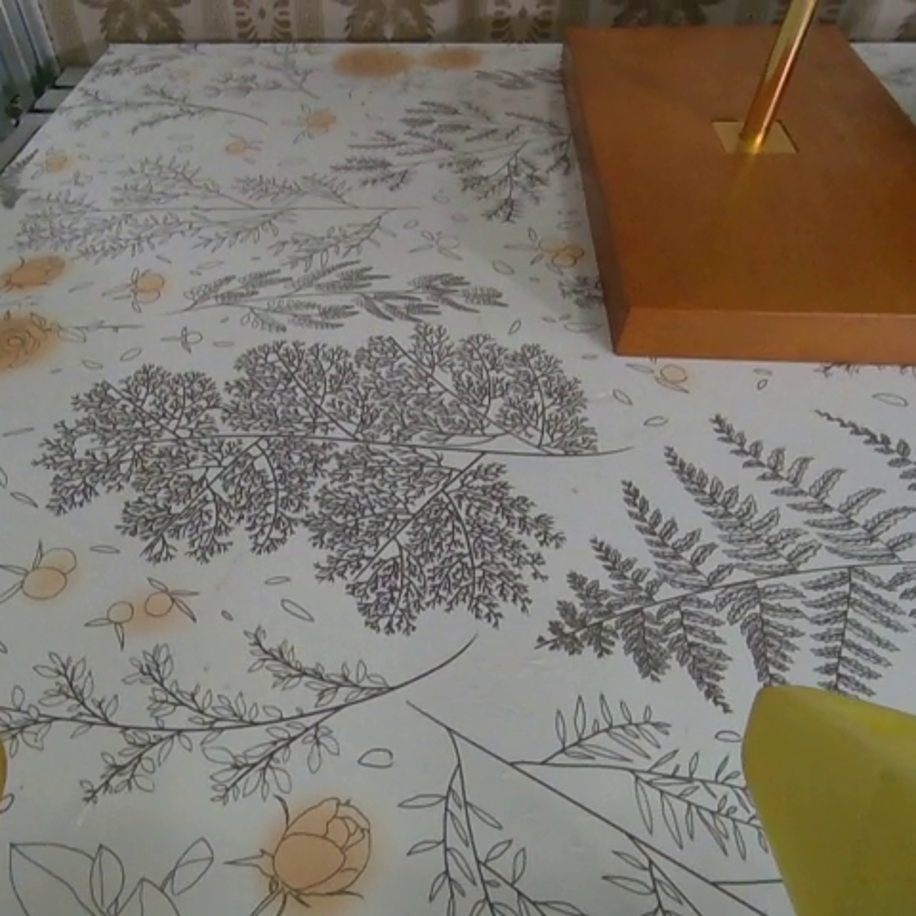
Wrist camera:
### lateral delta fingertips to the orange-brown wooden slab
13.8 cm right

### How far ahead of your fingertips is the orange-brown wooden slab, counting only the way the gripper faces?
16.1 cm

